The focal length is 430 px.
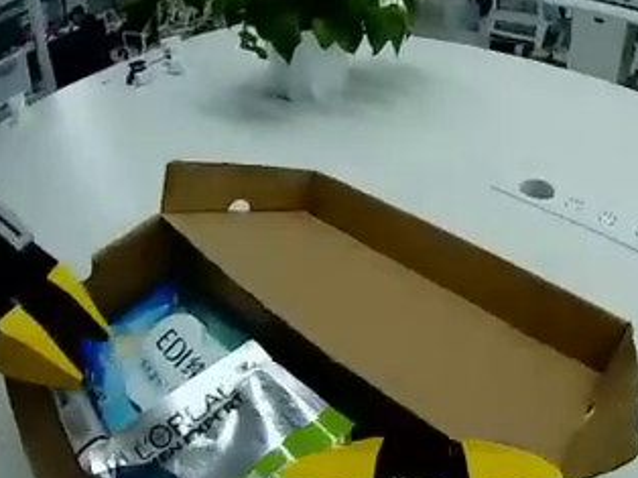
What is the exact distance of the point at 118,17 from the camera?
5226mm

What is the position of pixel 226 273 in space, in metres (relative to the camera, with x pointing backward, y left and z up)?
(-0.245, 0.054, -0.019)

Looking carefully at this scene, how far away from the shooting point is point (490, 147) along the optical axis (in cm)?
51.9

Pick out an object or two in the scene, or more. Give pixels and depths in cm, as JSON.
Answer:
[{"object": "pouch", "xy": [218, 434], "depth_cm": 18.6}]

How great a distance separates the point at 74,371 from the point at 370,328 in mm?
158

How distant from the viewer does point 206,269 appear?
0.27m

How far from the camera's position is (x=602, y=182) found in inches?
16.77

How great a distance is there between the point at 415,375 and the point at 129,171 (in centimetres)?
56.0

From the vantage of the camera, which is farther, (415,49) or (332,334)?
(415,49)

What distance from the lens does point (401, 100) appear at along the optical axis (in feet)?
2.24

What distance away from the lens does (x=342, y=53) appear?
705 millimetres

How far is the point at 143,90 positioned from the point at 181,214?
0.88 m

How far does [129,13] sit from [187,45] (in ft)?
16.68

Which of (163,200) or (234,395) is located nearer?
(234,395)

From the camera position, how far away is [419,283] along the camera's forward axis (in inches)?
12.18

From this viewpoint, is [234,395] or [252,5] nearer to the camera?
[234,395]

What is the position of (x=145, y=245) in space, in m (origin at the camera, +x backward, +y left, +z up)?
(-0.300, 0.130, -0.003)

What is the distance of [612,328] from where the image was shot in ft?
0.72
